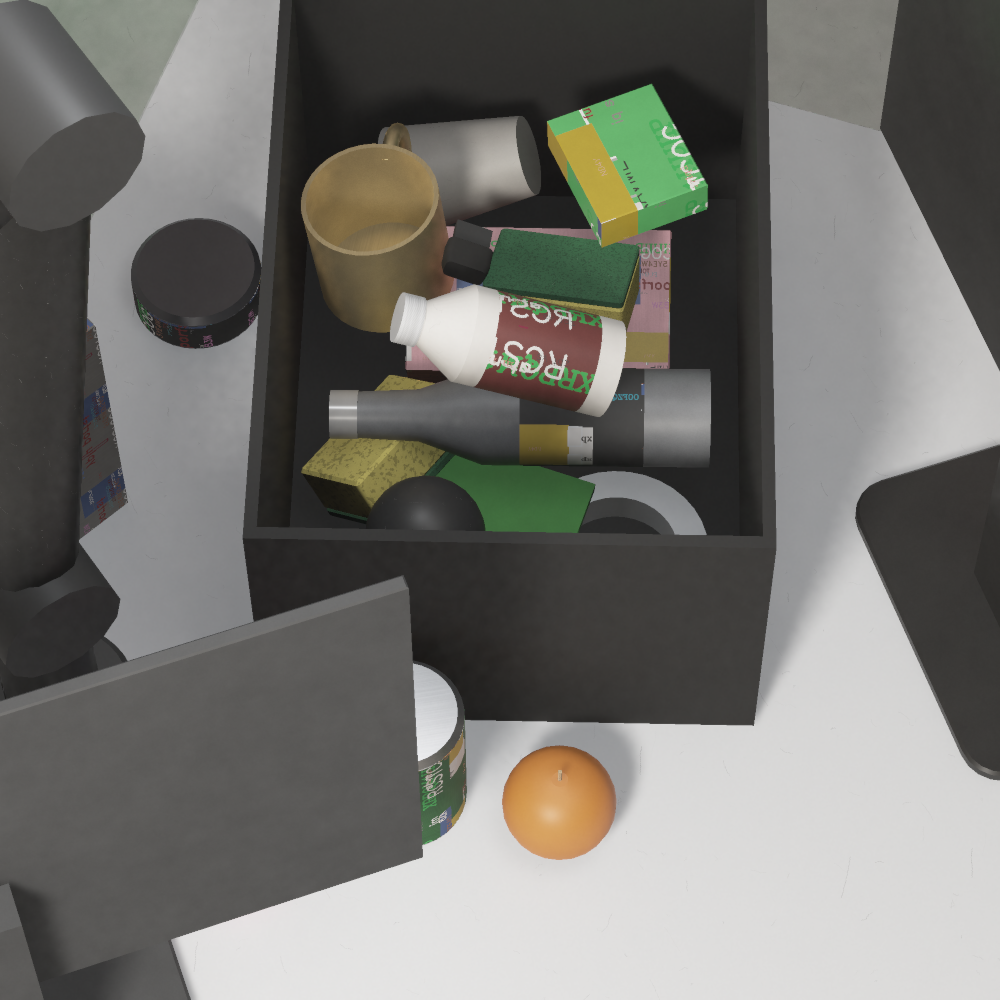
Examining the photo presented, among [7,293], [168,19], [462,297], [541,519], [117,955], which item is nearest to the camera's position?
[7,293]

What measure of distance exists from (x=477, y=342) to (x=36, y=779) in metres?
0.450

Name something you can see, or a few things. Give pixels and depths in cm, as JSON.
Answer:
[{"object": "sponge", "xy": [567, 272], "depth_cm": 217.7}]

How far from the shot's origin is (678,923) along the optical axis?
212.4cm

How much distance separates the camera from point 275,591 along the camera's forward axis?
205.8 centimetres

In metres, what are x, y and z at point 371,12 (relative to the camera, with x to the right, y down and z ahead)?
(-0.080, -0.304, 2.223)

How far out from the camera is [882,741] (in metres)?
2.185

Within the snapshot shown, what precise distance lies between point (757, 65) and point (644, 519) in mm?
297

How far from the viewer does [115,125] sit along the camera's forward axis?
169.0 centimetres

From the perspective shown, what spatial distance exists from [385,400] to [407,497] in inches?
2.65

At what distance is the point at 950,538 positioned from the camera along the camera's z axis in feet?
7.367

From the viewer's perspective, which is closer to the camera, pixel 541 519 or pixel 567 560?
pixel 567 560

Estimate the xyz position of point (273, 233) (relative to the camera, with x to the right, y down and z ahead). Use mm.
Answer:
(-134, -158, 2111)

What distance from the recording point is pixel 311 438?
229.3 centimetres

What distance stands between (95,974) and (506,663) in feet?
0.997

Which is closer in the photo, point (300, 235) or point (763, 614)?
point (763, 614)

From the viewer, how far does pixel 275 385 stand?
2.125 metres

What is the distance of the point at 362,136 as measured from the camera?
2.336 meters
